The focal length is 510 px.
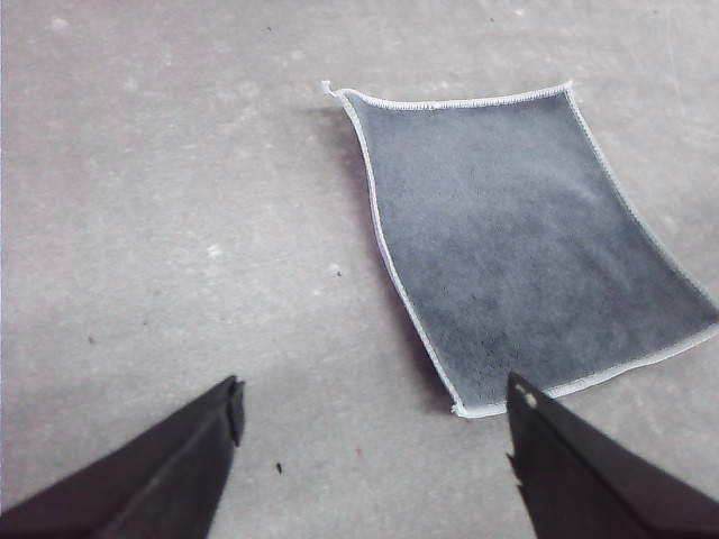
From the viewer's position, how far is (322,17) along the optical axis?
46.8 centimetres

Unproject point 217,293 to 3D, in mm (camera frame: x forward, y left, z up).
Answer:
(314, 96, -15)

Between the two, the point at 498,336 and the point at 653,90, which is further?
the point at 653,90

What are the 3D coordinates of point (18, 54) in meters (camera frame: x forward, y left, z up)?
(0.374, 0.261, 0.158)

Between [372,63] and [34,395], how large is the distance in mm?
354

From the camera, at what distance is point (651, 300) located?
380mm

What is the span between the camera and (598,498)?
0.271 ft

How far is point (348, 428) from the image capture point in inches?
11.38

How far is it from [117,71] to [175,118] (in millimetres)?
62

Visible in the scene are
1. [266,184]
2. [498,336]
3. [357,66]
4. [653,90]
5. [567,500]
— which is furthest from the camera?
[653,90]

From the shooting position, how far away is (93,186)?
0.333 metres

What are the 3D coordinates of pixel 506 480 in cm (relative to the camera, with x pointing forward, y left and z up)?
(29.3, -7.5, -12.1)

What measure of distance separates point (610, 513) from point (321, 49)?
0.439 meters

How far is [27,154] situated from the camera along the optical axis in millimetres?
334

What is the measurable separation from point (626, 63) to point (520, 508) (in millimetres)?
464

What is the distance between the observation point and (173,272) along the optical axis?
314mm

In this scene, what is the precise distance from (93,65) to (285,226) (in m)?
0.197

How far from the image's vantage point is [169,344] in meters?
0.292

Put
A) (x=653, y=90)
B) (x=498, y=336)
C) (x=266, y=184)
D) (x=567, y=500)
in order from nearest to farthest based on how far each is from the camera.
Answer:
(x=567, y=500), (x=498, y=336), (x=266, y=184), (x=653, y=90)

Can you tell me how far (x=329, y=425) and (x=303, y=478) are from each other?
0.102 ft

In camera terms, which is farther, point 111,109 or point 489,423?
point 111,109

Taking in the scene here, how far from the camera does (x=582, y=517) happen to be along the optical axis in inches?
3.47

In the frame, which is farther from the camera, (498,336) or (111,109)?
(111,109)
